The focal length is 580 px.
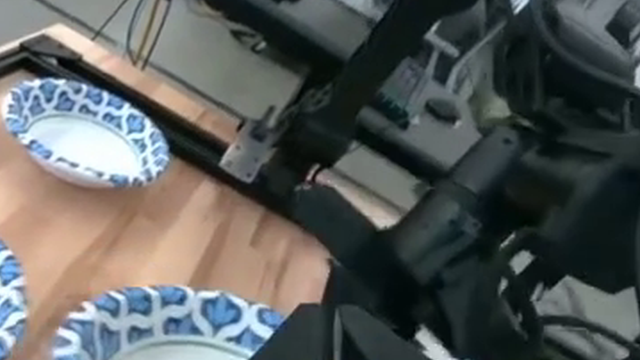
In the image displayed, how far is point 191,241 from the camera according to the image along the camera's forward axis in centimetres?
67.9

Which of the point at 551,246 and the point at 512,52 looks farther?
the point at 512,52

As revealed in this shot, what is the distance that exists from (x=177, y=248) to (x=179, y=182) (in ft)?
0.425

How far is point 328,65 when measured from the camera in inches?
46.41

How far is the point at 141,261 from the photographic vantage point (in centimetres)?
61.0

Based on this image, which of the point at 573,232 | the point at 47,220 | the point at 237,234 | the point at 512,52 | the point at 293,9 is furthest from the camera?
the point at 293,9

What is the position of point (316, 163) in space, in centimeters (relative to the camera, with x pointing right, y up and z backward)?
(-0.6, 2.0, -74.0)

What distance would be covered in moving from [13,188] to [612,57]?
55.5 centimetres

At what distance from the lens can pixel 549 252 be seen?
31.0 cm

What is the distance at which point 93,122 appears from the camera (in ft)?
2.482

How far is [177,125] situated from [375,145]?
20.04 inches

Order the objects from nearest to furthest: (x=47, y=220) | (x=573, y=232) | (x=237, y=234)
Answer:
(x=573, y=232)
(x=47, y=220)
(x=237, y=234)

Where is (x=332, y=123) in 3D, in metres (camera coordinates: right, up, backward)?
(0.013, 0.065, -0.697)

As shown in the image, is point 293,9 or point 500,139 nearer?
point 500,139

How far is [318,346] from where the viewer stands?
8.2cm

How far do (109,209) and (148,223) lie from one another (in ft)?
0.156

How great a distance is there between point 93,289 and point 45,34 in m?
0.493

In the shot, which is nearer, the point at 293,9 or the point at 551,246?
the point at 551,246

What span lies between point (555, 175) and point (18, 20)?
306.4 cm

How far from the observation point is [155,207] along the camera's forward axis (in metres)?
0.693

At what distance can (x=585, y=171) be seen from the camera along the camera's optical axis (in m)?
0.323

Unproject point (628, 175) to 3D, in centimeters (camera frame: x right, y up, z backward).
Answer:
(16.2, 0.2, -31.7)

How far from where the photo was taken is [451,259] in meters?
0.346
